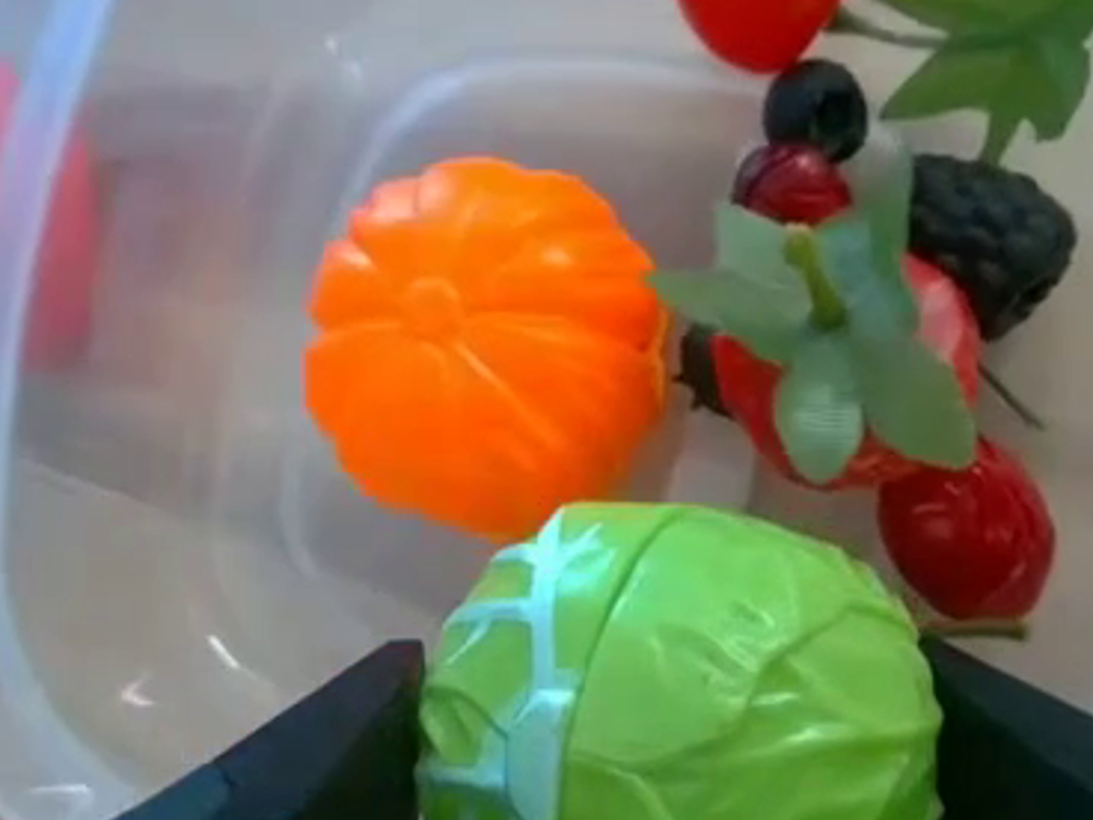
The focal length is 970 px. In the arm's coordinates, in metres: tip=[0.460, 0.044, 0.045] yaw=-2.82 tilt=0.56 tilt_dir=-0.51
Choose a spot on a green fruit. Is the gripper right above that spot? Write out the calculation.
Green fruit: at (684, 708)
Where the gripper would land: (674, 685)
Error right in the picture ≈ 0.009 m
Error up in the picture ≈ 0.002 m
Picture right, in the arm's axes = (cos(yaw), sin(yaw)) = (cos(-2.82), sin(-2.82)) = (-0.949, -0.316)
Picture up, in the arm's axes = (-sin(yaw), cos(yaw)) = (0.316, -0.949)
Move = error right × picture right + error up × picture up = 0.009 × (-0.949, -0.316) + 0.002 × (0.316, -0.949) = (-0.008, -0.005) m
Target = tip + move = (0.460, 0.044) + (-0.008, -0.005) = (0.452, 0.039) m
Length of the move = √((-0.008)² + (-0.005)²) = 0.009 m
Lined up (within 0.02 m)? 0.009 < 0.02, so yes
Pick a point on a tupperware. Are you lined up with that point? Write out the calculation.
Tupperware: at (149, 568)
Where the gripper would land: (674, 685)
Error right in the picture ≈ -0.126 m
Error up in the picture ≈ 0.012 m
Picture right, in the arm's axes = (cos(yaw), sin(yaw)) = (cos(-2.82), sin(-2.82)) = (-0.949, -0.316)
Picture up, in the arm's axes = (-sin(yaw), cos(yaw)) = (0.316, -0.949)
Move = error right × picture right + error up × picture up = -0.126 × (-0.949, -0.316) + 0.012 × (0.316, -0.949) = (0.123, 0.028) m
Target = tip + move = (0.460, 0.044) + (0.123, 0.028) = (0.583, 0.072) m
Length of the move = √(0.123² + 0.028²) = 0.126 m
Lined up (within 0.02 m)? 0.126 ≥ 0.02, so no
